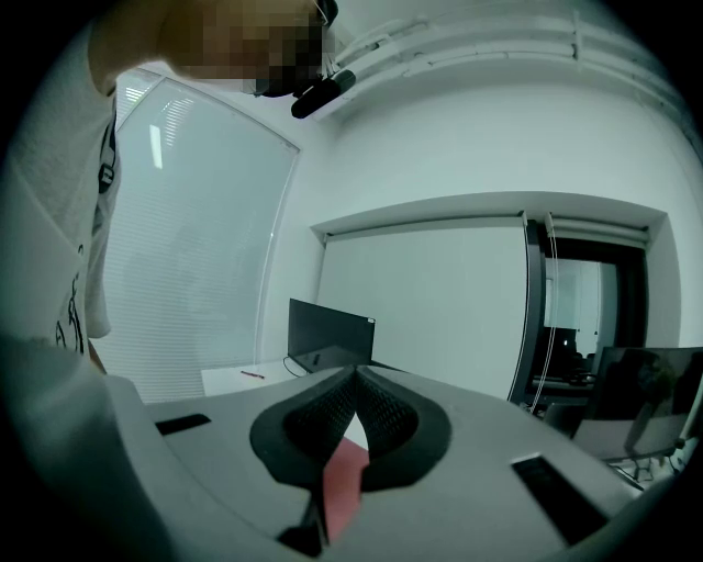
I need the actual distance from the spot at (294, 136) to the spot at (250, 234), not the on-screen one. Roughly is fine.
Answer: Approximately 993 millimeters.
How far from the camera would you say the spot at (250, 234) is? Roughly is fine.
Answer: Approximately 1004 millimeters.
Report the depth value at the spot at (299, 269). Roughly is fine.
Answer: Approximately 1290 millimeters.
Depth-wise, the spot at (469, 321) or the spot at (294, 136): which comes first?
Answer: The spot at (469, 321).
